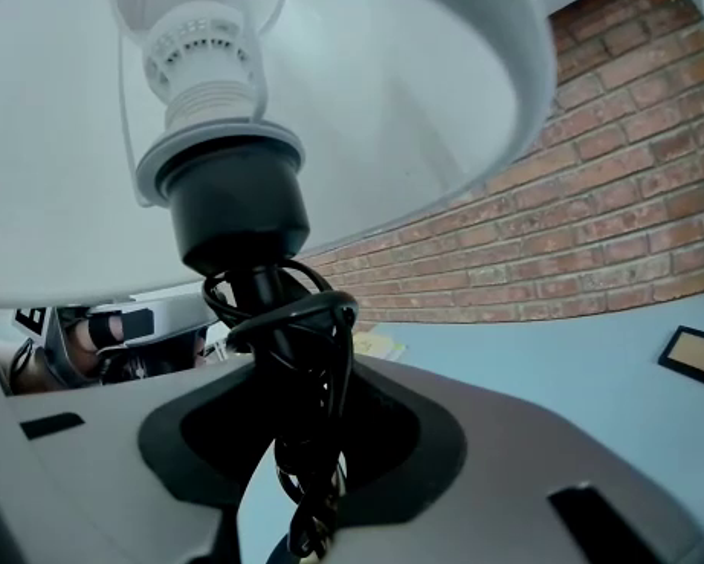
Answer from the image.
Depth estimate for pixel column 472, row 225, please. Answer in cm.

61.7

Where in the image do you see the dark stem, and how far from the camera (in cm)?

column 278, row 364, 8.7 cm

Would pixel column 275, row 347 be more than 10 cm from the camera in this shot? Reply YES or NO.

NO

